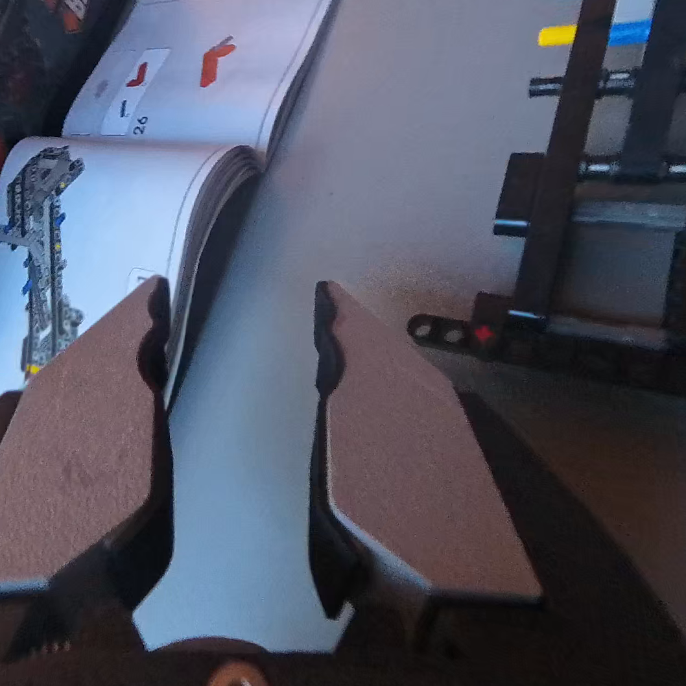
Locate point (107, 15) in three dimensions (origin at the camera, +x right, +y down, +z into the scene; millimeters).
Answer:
(-134, -183, 266)

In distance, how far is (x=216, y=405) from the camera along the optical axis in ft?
0.57

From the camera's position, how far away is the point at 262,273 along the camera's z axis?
188mm

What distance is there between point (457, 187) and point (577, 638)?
14.1cm

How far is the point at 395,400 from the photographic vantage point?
0.310ft

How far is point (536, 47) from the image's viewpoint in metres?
0.19

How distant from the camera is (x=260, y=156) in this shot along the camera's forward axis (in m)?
0.20

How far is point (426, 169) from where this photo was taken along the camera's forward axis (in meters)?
0.18

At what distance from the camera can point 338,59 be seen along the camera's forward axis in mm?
213

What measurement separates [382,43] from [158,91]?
0.10 meters

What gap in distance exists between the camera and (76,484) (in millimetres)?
70

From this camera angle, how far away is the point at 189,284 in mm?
175

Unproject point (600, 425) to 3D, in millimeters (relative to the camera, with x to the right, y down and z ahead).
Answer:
(60, 20, 145)

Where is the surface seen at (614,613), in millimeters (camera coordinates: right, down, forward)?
(30, 31, 69)

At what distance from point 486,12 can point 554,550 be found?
193 millimetres
